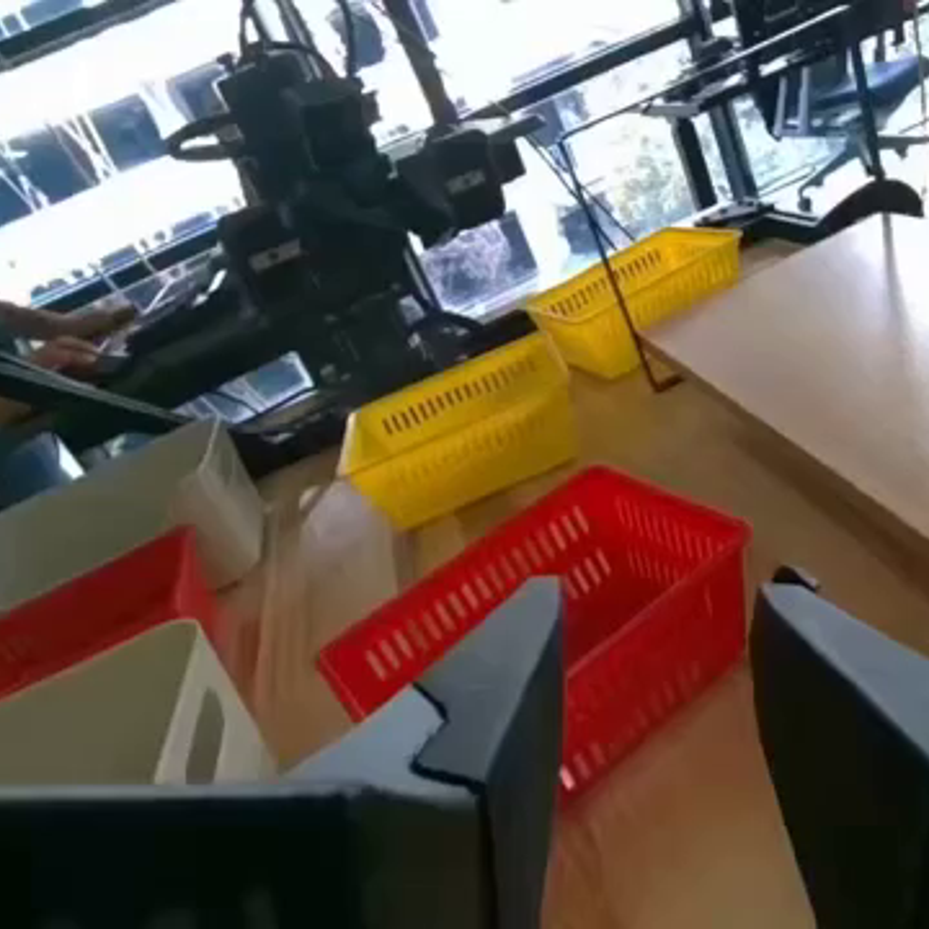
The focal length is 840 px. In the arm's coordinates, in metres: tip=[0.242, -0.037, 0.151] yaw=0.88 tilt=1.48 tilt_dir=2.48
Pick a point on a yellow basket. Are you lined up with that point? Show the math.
Yellow basket: at (473, 429)
Spot straight below the gripper: below the image
Gap right in the image ≈ -0.122 m
Gap up in the image ≈ 0.387 m
Image right, in the arm's axes = (cos(yaw), sin(yaw)) = (cos(0.88), sin(0.88)) = (0.637, 0.771)
Image up, in the arm's axes = (-sin(yaw), cos(yaw)) = (-0.771, 0.637)
Move = gap right × image right + gap up × image up = -0.122 × (0.637, 0.771) + 0.387 × (-0.771, 0.637) = (-0.376, 0.152) m
Target = tip + move = (0.242, -0.037) + (-0.376, 0.152) = (-0.134, 0.115) m
Distance to move = √((-0.376)² + 0.152²) = 0.406 m
Lined up (within 0.02 m)? 0.406 ≥ 0.02, so no
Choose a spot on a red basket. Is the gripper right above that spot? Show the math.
Red basket: at (646, 553)
Spot straight below the gripper: below the image
Gap right in the image ≈ -0.028 m
Gap up in the image ≈ 0.224 m
Image right, in the arm's axes = (cos(yaw), sin(yaw)) = (cos(0.88), sin(0.88)) = (0.637, 0.771)
Image up, in the arm's axes = (-sin(yaw), cos(yaw)) = (-0.771, 0.637)
Move = gap right × image right + gap up × image up = -0.028 × (0.637, 0.771) + 0.224 × (-0.771, 0.637) = (-0.191, 0.121) m
Target = tip + move = (0.242, -0.037) + (-0.191, 0.121) = (0.051, 0.084) m
Distance to move = √((-0.191)² + 0.121²) = 0.226 m
Lined up (within 0.02 m)? 0.226 ≥ 0.02, so no
